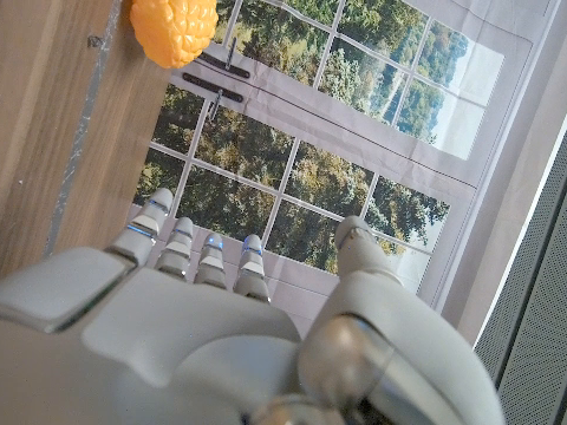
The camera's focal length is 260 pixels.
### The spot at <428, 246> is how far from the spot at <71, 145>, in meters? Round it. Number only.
0.70

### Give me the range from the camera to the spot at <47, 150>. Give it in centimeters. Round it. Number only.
20

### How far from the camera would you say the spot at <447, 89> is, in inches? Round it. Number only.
25

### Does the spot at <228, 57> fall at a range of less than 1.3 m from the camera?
Yes.

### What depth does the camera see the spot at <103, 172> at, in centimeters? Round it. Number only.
32

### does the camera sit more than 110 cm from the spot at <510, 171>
No.

